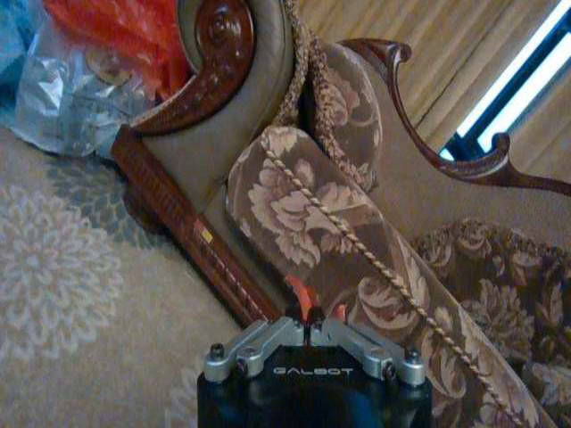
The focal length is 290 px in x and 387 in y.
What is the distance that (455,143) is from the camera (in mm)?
1937

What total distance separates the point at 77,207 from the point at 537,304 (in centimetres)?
161.6

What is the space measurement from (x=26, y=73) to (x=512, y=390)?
1229 mm

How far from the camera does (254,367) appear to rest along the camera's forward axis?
0.439 ft

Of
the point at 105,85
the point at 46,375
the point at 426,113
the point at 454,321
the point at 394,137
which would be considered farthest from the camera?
the point at 426,113

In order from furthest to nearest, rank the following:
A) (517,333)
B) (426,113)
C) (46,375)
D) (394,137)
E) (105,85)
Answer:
(426,113) > (394,137) > (517,333) > (105,85) > (46,375)

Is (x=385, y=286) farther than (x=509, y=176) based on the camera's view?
No

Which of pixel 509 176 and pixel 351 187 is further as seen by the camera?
pixel 509 176

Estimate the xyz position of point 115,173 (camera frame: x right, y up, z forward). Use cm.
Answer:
(-52.6, 9.9, 87.0)

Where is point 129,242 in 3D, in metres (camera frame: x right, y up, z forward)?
(-0.424, -0.049, 0.765)

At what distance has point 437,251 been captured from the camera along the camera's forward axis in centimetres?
118.9

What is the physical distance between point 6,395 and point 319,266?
0.540 m

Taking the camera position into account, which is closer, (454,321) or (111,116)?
(454,321)

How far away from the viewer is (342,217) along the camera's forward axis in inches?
24.63

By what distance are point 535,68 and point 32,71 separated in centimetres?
247.2

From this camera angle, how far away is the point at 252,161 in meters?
0.637

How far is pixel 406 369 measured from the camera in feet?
0.403

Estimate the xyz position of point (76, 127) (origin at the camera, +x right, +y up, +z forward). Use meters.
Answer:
(-0.544, 0.171, 0.733)

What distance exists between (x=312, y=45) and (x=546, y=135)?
191.2cm

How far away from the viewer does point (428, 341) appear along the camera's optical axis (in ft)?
2.013

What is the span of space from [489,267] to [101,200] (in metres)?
1.376

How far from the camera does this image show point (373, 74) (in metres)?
1.441

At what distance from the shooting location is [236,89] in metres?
0.677
